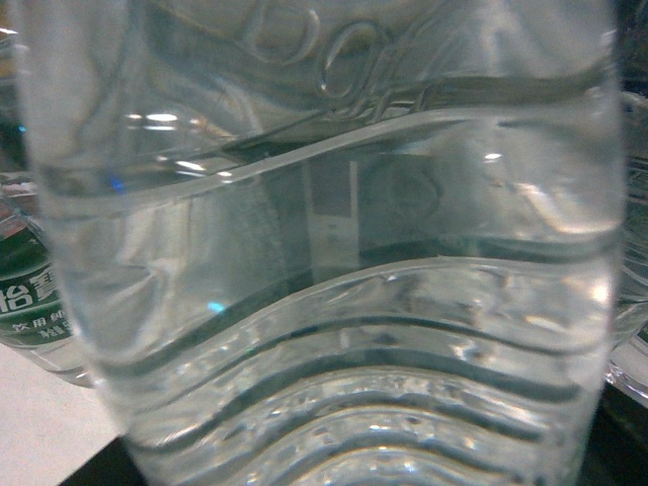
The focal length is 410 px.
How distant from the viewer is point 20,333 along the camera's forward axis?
0.145 m

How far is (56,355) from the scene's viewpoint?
0.164 metres

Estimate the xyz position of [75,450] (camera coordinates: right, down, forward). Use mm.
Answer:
(-122, 94, 192)

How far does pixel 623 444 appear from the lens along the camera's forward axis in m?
0.065

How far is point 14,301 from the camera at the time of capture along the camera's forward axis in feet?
0.436

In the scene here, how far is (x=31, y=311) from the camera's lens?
13.8cm

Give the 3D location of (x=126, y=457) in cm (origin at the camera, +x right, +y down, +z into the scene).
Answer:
(-3.4, 3.4, 6.7)

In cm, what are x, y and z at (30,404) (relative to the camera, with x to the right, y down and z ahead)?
(-15.4, 7.7, 20.6)

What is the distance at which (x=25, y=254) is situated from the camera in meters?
0.124

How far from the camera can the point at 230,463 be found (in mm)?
72

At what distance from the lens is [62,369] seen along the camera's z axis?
0.177m

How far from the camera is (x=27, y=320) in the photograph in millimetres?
141
